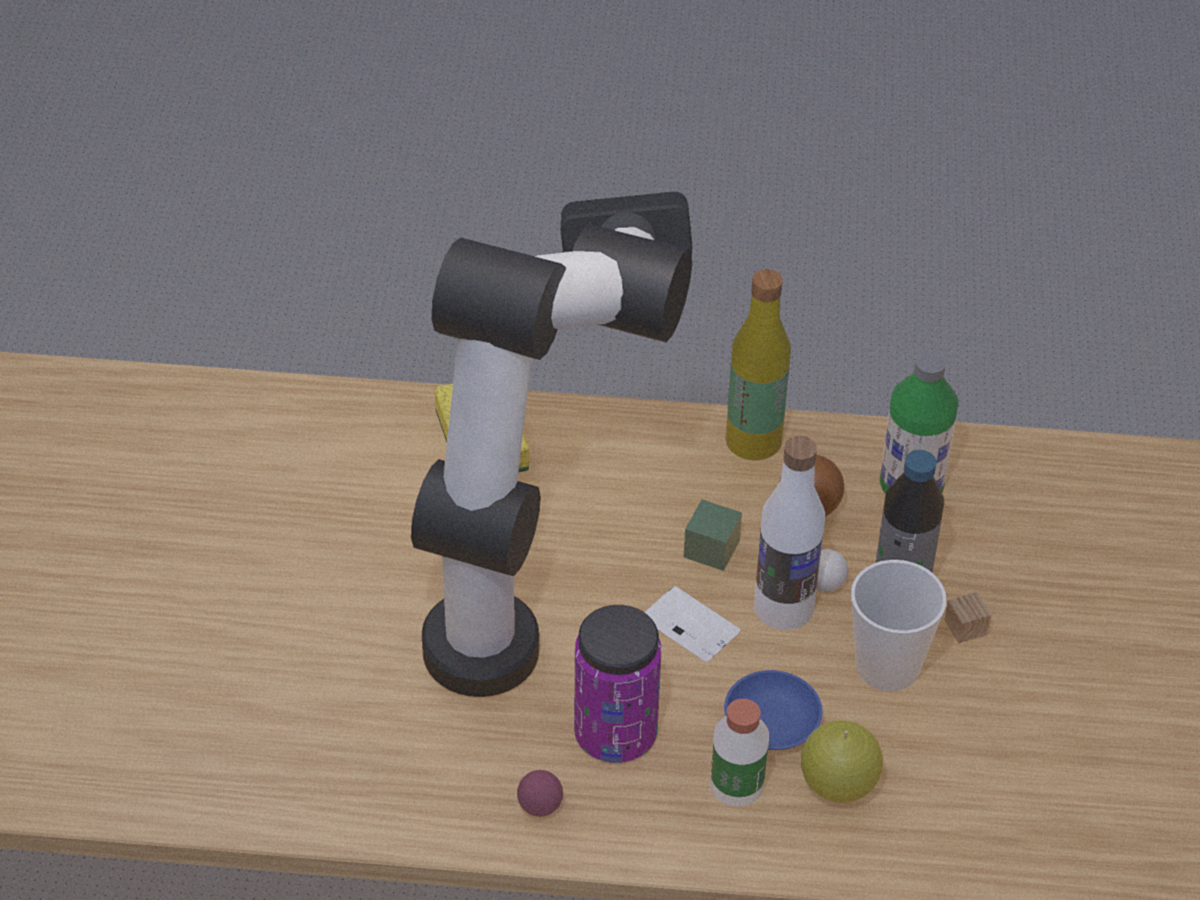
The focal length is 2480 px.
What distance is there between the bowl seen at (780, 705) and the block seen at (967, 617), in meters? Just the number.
0.21
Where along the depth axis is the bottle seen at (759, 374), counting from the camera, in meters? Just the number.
2.51
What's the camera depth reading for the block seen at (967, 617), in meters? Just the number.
2.42
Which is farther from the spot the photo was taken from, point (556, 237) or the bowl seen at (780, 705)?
point (556, 237)
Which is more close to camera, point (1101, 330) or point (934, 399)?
point (934, 399)
